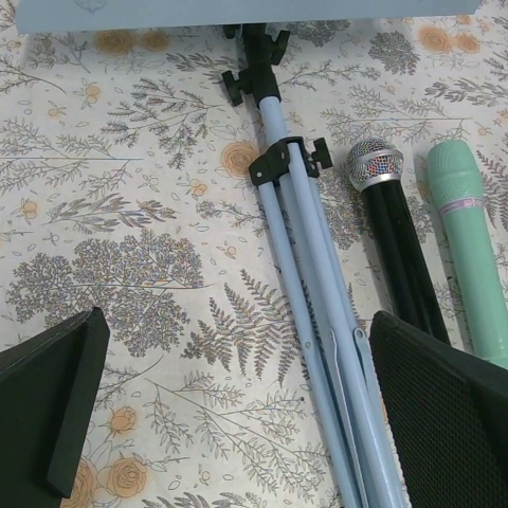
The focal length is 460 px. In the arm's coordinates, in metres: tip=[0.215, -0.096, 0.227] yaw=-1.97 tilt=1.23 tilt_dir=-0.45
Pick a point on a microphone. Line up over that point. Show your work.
Microphone: pixel (373, 159)
Where the gripper would land: (198, 380)
Gap right in the picture ~ 0.144 m
Gap up in the picture ~ 0.184 m
Picture right, in the arm's axes = (cos(yaw), sin(yaw)) = (cos(-1.97), sin(-1.97)) = (-0.389, -0.921)
Picture up, in the arm's axes = (-sin(yaw), cos(yaw)) = (0.921, -0.389)
Move = gap right * picture right + gap up * picture up = 0.144 * (-0.389, -0.921) + 0.184 * (0.921, -0.389) = (0.113, -0.204) m
Target = tip + move = (0.215, -0.096) + (0.113, -0.204) = (0.328, -0.300) m
Length of the move = sqrt(0.113**2 + (-0.204)**2) = 0.233 m
Already lined up (within 0.02 m)? 0.233 >= 0.02, so no
